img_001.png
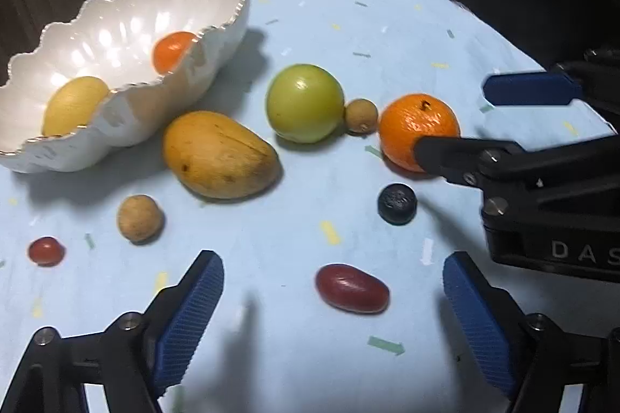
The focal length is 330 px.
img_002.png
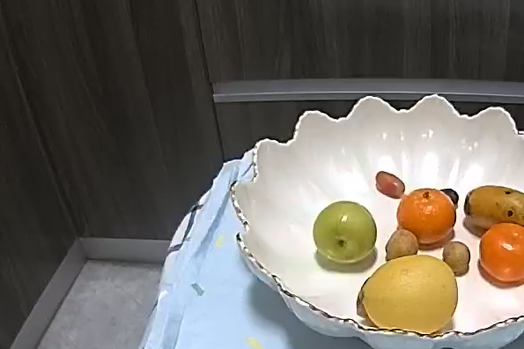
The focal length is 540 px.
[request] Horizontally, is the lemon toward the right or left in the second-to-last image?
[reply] left
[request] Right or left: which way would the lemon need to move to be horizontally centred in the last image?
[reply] left
